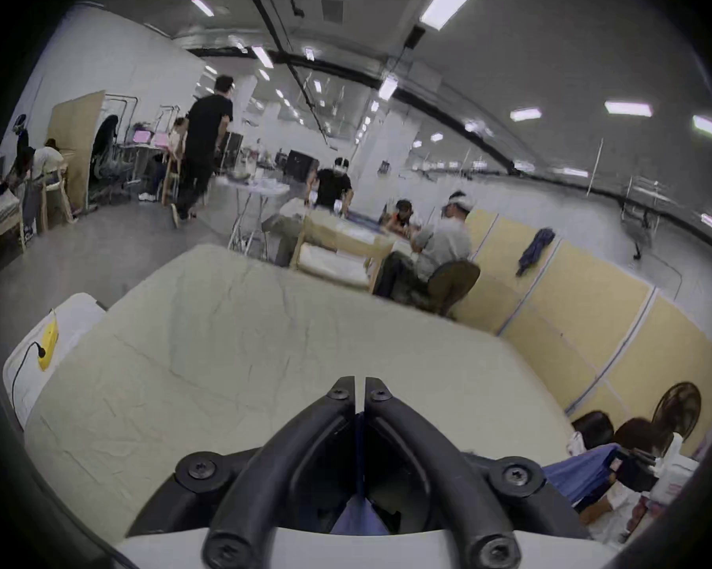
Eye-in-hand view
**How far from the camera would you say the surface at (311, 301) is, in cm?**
88.6 centimetres.

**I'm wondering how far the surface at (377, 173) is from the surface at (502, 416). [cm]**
638.5 centimetres.

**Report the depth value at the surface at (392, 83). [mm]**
3605 millimetres.

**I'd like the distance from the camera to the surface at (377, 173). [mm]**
5869 millimetres.

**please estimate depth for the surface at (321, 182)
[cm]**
273.1 centimetres.

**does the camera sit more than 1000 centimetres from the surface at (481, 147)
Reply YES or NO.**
NO.

